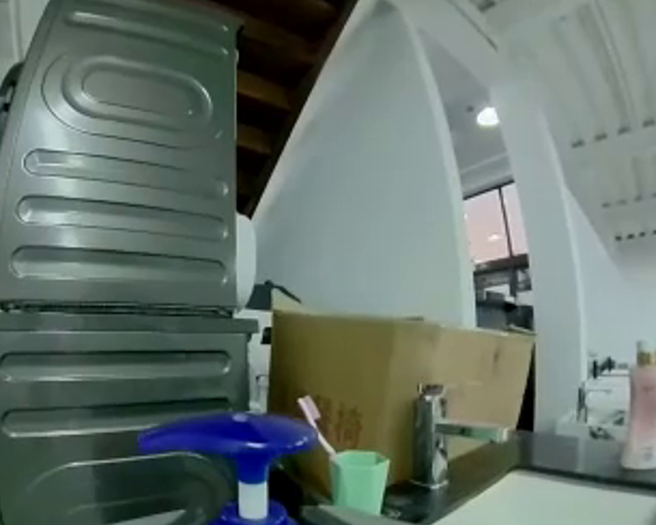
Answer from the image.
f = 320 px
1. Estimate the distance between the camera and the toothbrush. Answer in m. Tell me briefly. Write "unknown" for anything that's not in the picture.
The depth at the toothbrush is 0.380 m.
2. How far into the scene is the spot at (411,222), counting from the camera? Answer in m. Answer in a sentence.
The camera sees the spot at (411,222) at a depth of 1.363 m.
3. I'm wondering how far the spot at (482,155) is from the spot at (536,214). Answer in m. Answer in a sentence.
A straight line from the spot at (536,214) to the spot at (482,155) would be 3.200 m long.
